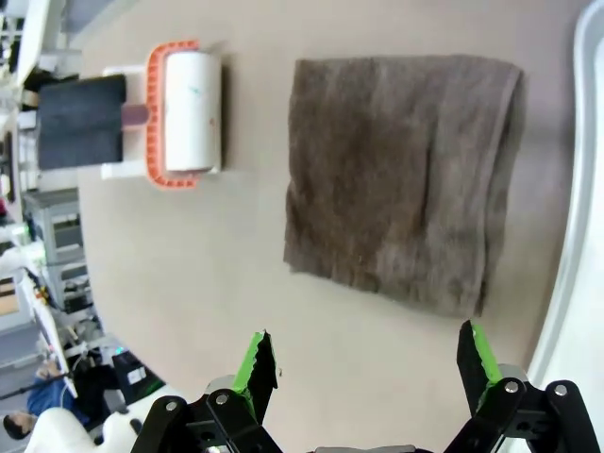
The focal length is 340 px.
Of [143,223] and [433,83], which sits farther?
[143,223]

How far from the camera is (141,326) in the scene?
1.701ft

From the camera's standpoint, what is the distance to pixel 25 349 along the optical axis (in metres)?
3.64

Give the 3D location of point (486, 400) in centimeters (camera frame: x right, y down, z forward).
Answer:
(5.3, 4.6, 7.9)

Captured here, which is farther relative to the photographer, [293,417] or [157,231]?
[157,231]

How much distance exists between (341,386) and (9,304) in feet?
9.64

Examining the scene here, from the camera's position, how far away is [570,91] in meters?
0.14

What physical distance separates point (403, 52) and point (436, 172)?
8.6 cm

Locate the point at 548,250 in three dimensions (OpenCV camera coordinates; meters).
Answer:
(0.150, 0.008, 0.167)

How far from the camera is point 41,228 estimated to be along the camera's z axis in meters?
1.54

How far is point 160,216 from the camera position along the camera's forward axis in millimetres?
410

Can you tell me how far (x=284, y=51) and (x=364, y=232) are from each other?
0.16 meters

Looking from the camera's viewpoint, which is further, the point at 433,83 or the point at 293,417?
the point at 293,417

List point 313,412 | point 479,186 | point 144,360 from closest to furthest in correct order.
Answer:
point 479,186 → point 313,412 → point 144,360

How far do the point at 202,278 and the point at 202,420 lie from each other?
11.63 inches

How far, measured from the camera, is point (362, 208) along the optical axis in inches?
8.90

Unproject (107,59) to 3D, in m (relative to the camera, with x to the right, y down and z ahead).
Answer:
(-0.316, -0.294, 0.459)

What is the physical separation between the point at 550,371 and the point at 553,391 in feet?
0.45

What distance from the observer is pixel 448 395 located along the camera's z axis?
22.1cm

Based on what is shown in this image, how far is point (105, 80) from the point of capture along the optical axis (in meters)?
0.24

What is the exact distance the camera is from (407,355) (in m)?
0.24

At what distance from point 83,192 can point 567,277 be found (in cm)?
73.0

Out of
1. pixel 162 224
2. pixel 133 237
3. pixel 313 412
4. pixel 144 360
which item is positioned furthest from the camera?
pixel 144 360
